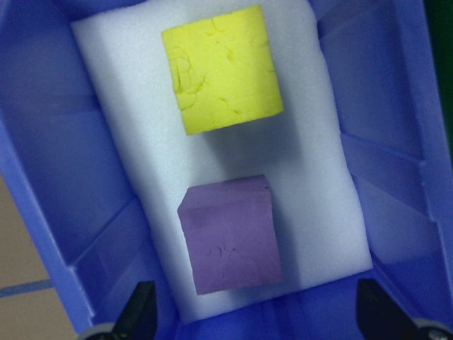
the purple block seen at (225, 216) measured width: 0.06 meters
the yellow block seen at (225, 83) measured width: 0.06 meters
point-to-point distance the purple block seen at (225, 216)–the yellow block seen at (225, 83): 0.08 meters
